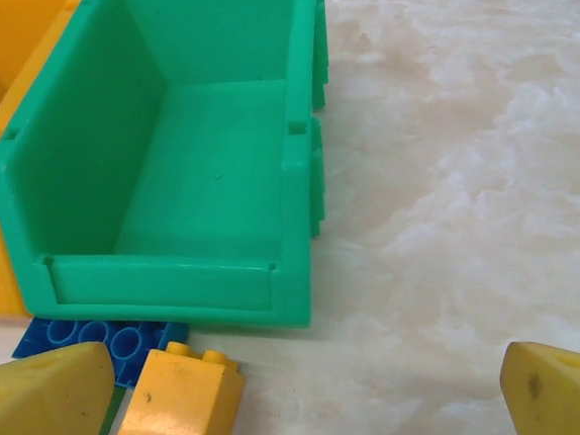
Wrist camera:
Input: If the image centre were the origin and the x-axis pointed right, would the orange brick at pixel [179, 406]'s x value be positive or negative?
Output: negative
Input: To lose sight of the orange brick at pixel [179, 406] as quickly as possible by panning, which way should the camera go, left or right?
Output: right
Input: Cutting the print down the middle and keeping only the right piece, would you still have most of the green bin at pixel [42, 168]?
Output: no
